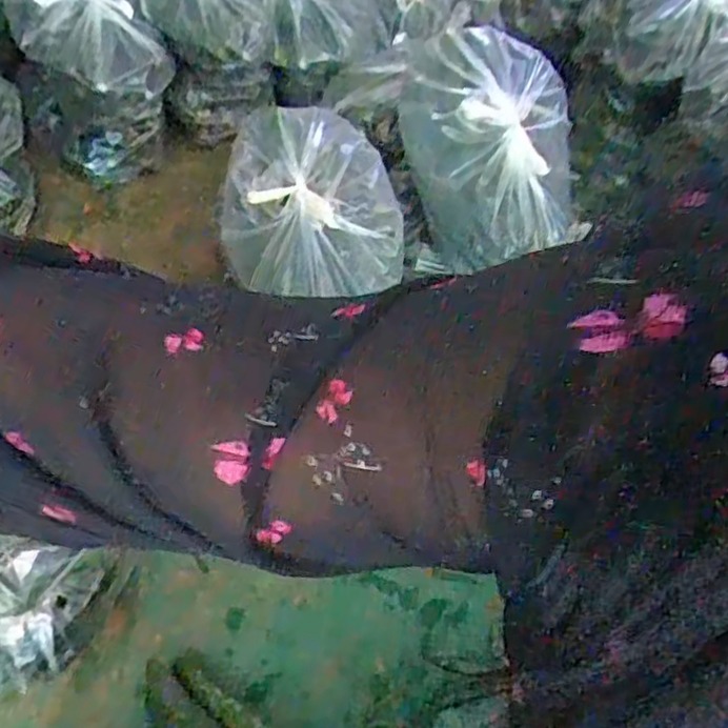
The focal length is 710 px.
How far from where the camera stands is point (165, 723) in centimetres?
71.4

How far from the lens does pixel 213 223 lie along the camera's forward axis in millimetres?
1017

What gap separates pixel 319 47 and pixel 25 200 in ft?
1.693

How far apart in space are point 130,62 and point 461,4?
68.9 cm

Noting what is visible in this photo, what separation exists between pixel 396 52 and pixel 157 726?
3.670ft

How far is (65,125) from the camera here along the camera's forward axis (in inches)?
42.62

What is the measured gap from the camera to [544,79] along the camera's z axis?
957 mm

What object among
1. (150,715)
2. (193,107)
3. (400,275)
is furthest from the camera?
(193,107)

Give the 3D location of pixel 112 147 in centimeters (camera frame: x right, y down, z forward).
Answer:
(-40.4, -34.6, 113.1)

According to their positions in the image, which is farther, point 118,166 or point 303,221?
point 118,166

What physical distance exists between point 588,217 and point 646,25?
0.839ft

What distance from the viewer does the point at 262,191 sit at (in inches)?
34.43

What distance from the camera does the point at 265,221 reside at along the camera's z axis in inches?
35.05

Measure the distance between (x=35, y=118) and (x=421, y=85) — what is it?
0.587 metres

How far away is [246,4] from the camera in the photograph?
1.090 m

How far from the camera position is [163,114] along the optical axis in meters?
1.117

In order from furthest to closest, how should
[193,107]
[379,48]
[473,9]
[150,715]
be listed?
1. [473,9]
2. [379,48]
3. [193,107]
4. [150,715]

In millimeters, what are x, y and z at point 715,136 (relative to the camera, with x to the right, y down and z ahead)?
(406, -263, 815)

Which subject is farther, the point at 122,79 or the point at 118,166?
the point at 118,166

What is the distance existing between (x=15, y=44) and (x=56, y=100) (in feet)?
0.282

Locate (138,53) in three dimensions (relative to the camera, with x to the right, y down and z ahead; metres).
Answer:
(-0.332, -0.458, 1.039)

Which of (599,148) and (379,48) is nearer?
(599,148)

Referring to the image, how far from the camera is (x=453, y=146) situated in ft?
2.907
